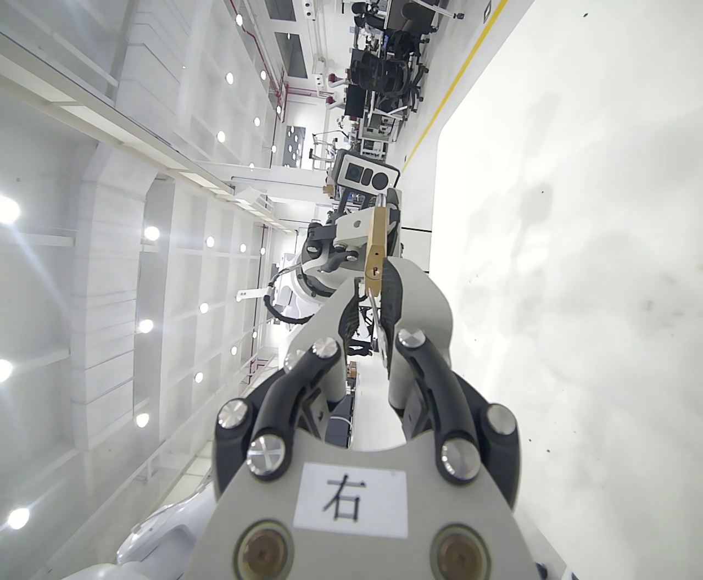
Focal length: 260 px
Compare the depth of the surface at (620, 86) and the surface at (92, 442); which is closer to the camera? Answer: the surface at (620, 86)
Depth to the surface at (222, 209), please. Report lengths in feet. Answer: 17.4 ft
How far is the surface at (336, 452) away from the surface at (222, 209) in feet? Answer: 20.0 ft
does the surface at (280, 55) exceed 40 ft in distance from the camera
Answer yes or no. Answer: no
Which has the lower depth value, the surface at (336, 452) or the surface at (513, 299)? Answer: the surface at (336, 452)
